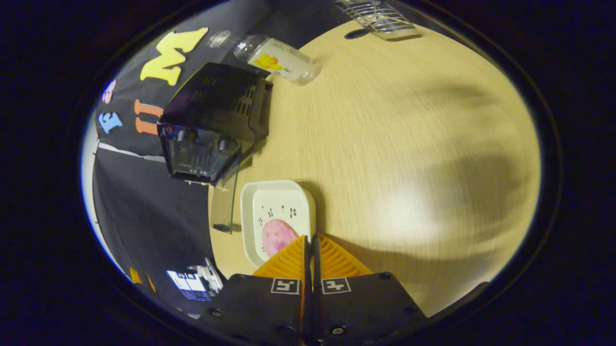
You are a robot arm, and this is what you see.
whats closer to the camera the surface at (290, 204) or the surface at (344, 275)
Answer in JSON.
=> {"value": "surface at (344, 275)"}
Which one is closer to the lens, the surface at (304, 247) or the surface at (188, 185), in this image? Answer in JSON.
=> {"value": "surface at (304, 247)"}
Please estimate how far the surface at (344, 275) lies from the surface at (183, 121). I need it in centimeters. Answer in JSON.
=> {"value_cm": 28.5}
Which has the larger distance to the camera, the surface at (183, 121) or the surface at (431, 235)? Answer in JSON.
=> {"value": "surface at (183, 121)"}
Checking: how far is the surface at (392, 83) from the surface at (188, 185)? I need it in centimeters. Answer in JSON.
=> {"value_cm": 100.0}
